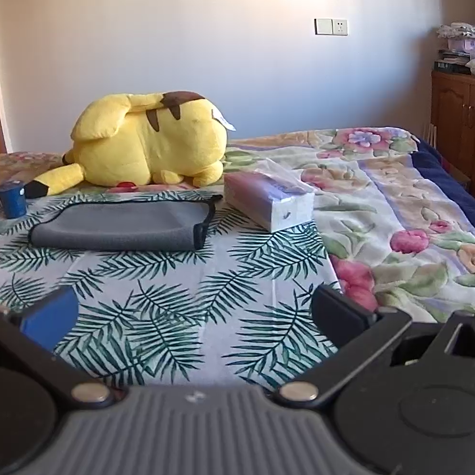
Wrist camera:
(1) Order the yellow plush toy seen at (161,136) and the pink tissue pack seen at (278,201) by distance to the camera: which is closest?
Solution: The pink tissue pack is closer.
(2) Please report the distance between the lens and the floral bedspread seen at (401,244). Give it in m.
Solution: 0.499 m or so.
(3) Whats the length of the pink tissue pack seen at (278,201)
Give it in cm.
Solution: 15.3 cm.
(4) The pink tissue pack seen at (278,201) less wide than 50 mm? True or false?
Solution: false
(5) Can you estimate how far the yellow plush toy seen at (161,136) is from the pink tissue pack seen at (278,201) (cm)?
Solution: About 38.1 cm apart.
